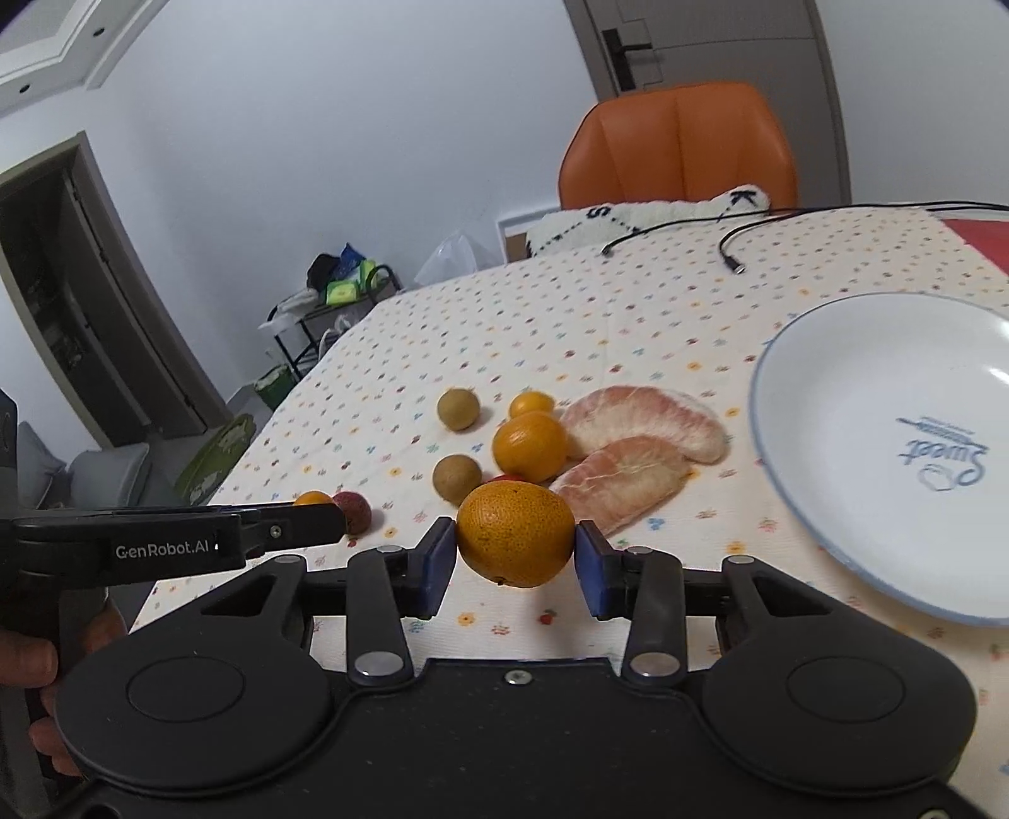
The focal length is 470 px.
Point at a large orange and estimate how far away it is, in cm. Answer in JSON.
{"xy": [513, 527], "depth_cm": 13.0}
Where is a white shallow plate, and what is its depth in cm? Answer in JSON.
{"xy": [881, 396], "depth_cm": 19.4}
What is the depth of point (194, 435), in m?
2.562
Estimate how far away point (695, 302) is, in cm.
34.1
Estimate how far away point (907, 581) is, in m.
0.113
